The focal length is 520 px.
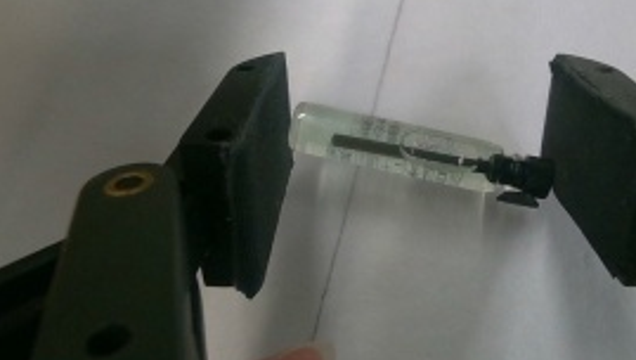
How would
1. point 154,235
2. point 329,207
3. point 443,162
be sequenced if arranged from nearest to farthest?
1. point 154,235
2. point 443,162
3. point 329,207

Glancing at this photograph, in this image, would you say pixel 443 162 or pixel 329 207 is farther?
pixel 329 207

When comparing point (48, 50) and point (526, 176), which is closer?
point (526, 176)

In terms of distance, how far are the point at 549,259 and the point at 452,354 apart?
2.8 centimetres

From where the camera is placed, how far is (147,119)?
4.82 inches

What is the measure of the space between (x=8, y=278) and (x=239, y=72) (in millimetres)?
50

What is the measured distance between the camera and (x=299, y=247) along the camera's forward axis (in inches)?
4.40

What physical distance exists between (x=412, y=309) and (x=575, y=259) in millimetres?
36

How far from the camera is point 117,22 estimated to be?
0.130 m

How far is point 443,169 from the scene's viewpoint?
91mm

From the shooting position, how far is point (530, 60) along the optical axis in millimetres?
116

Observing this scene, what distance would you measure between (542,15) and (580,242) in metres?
0.056

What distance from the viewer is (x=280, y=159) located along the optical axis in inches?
3.91

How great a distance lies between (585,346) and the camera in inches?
3.93

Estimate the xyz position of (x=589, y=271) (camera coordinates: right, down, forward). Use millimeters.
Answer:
(57, 19, 103)

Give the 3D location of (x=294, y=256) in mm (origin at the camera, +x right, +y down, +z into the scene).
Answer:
(-5, 16, 111)

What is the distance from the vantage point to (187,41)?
12.6 centimetres
